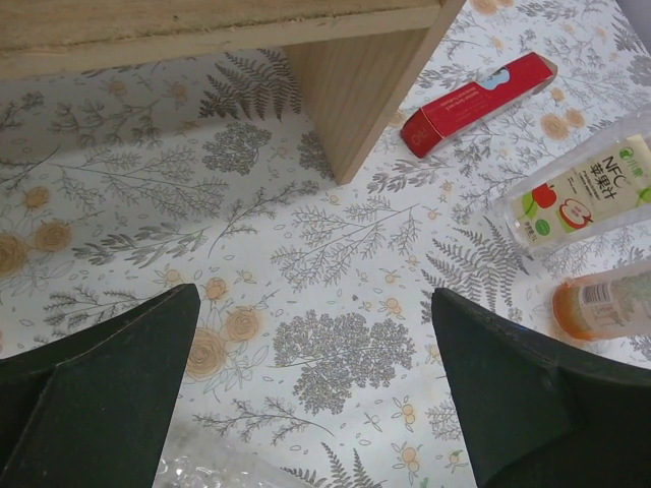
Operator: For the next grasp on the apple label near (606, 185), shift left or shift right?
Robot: right
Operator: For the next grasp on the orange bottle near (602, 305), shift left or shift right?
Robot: right
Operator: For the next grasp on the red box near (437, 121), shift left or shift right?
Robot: right
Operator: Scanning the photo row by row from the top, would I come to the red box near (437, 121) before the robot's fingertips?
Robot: yes
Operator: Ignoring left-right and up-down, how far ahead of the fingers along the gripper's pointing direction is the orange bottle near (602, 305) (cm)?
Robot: 10.8 cm
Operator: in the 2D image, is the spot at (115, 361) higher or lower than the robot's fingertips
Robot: lower
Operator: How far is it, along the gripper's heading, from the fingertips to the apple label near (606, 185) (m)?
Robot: 0.160 m
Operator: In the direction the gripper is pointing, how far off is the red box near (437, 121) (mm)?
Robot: 275 mm
